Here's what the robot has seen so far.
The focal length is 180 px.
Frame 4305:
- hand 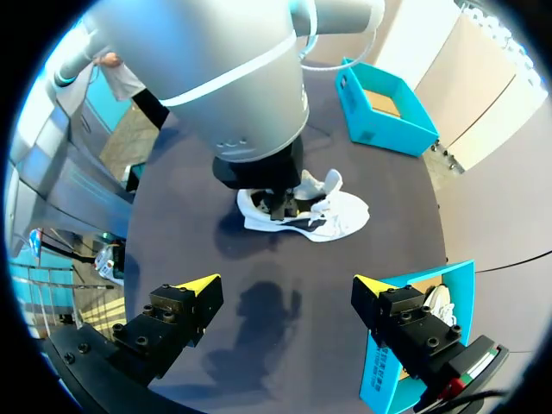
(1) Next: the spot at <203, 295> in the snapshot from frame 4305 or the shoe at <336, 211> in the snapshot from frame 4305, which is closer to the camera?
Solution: the spot at <203, 295> in the snapshot from frame 4305
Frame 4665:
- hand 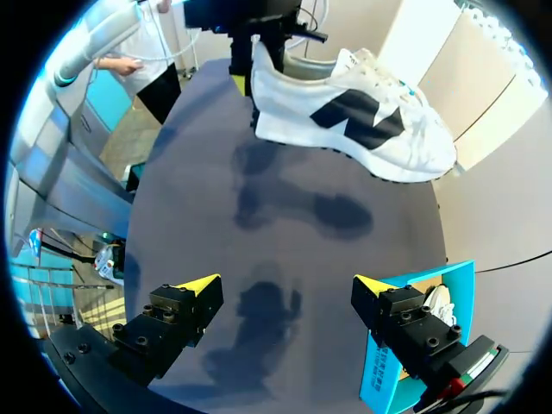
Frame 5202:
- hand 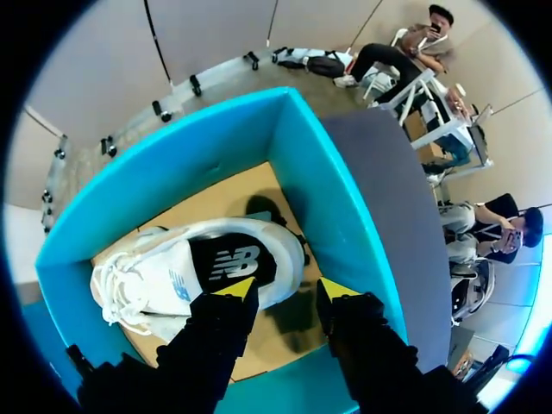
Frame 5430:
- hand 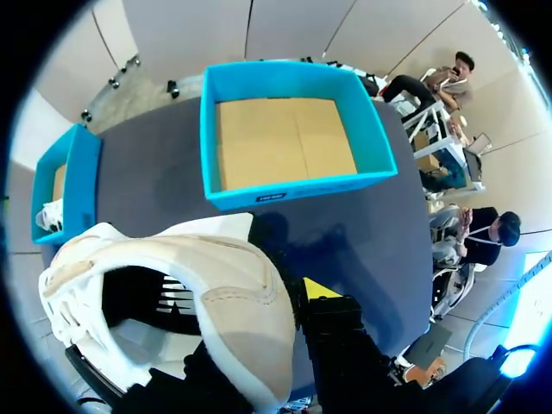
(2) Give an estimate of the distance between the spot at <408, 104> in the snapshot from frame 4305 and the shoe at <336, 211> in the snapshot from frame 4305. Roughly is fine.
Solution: 63 centimetres
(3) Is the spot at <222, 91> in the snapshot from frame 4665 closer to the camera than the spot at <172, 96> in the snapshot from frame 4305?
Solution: no
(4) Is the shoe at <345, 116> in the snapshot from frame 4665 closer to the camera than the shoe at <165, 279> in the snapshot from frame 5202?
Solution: no
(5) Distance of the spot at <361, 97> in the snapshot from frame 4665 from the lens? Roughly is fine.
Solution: 14 centimetres
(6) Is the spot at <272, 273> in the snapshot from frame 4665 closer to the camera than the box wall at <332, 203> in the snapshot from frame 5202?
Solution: no
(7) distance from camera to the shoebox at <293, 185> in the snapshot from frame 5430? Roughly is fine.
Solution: 28 centimetres
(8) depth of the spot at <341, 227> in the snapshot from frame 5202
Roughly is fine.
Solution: 14 centimetres
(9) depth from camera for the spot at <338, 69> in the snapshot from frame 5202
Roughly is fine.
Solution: 119 centimetres
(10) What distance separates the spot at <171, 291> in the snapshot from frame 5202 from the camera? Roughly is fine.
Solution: 11 centimetres
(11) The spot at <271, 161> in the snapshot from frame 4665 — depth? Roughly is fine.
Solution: 46 centimetres
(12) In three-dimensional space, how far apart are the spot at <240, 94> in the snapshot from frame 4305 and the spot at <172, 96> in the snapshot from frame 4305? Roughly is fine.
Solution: 4 centimetres
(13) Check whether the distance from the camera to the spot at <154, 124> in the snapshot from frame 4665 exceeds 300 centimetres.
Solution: no
